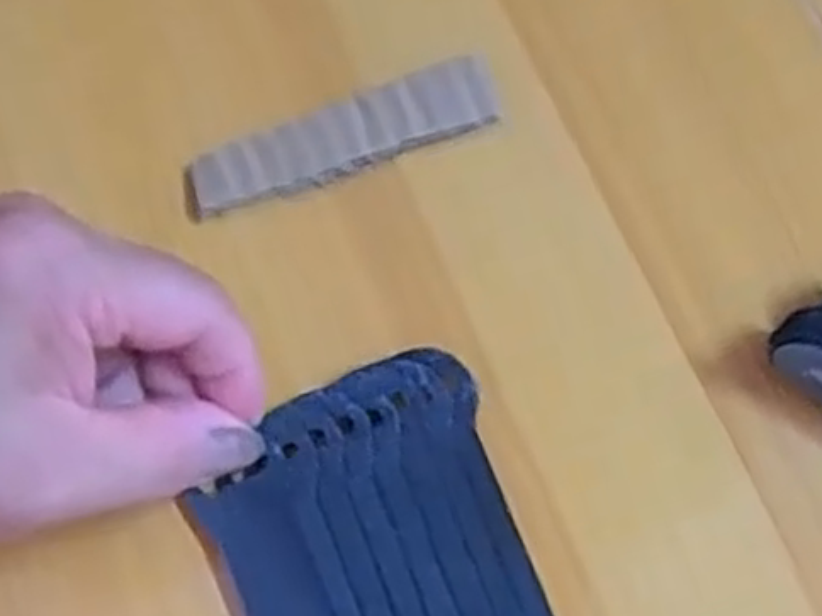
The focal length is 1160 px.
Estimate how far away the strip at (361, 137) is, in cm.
31.6
